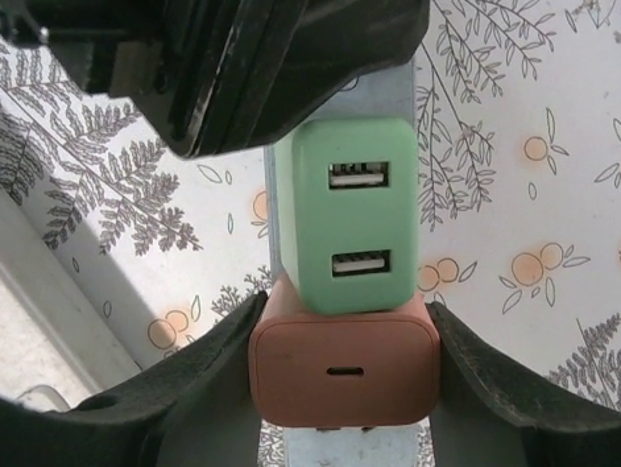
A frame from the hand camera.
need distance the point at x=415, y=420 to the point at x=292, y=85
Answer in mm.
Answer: Roughly 77 millimeters in a straight line.
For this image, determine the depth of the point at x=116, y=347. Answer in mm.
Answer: 183 millimeters from the camera.
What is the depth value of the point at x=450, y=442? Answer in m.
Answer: I'd estimate 0.100 meters.
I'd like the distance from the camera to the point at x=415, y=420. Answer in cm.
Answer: Maybe 11.5 centimeters.
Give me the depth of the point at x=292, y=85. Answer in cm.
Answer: Somewhere near 9.6 centimeters.
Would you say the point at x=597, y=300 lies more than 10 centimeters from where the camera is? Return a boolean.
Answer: true
